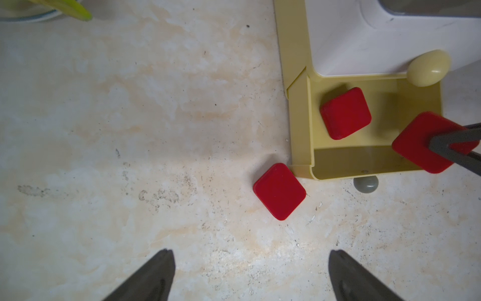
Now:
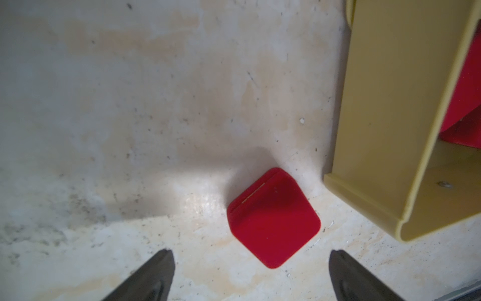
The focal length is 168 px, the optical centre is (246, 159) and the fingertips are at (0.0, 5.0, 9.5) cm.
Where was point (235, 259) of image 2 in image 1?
[259, 224]
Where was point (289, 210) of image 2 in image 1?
[285, 181]
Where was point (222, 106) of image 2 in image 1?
[248, 136]
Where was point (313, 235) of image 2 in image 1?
[302, 199]
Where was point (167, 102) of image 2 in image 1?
[226, 135]
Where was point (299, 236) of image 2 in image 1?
[294, 198]
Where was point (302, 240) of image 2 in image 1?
[296, 202]
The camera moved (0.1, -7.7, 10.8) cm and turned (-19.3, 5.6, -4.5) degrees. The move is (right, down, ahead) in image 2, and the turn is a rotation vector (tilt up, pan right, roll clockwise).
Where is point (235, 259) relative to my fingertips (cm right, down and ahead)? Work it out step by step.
Match in image 1: (259, 224)
Lens distortion: small
With the camera's turn undone = (259, 224) rotated by (19.3, -5.6, 4.5) degrees = (239, 165)
Parallax in y = 165 − 259 = -94 px
Pixels from centre = 165 − 159 = 6 px
Depth = (focal length × move down − pixels from centre × move ahead) ÷ parallax = (168 × (-7.7) − 6 × 10.8) ÷ (-94) = (-1293.6 − 64.8) ÷ (-94) = -1358.4 ÷ (-94) = 14.5 cm
Right of the camera ≈ -0.9 cm
Down from the camera ≈ 8.1 cm
From the fingertips = (right, down, depth) − fingertips = (-0.9, 8.1, 14.5) − (0.0, 5.0, 9.5) = (-0.9, 3.1, 5.0) cm
Between the fingers? no
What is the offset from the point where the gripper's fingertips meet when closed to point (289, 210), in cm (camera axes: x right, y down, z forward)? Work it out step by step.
Match in image 1: (285, 181)
Lens distortion: small
With the camera's turn undone = (285, 181) rotated by (19.3, -5.6, 4.5) degrees = (269, 126)
Parallax in y = 126 − 210 = -84 px
Pixels from centre = 126 − 159 = -33 px
Depth = (focal length × move down − pixels from centre × move ahead) ÷ parallax = (168 × (-7.7) − (-33) × 10.8) ÷ (-84) = (-1293.6 − (-356.4)) ÷ (-84) = -937.2 ÷ (-84) = 11.2 cm
Right of the camera ≈ 2.8 cm
Down from the camera ≈ 3.2 cm
From the fingertips = (right, down, depth) − fingertips = (2.8, 3.2, 11.2) − (0.0, 5.0, 9.5) = (2.8, -1.8, 1.7) cm
Between the fingers? no
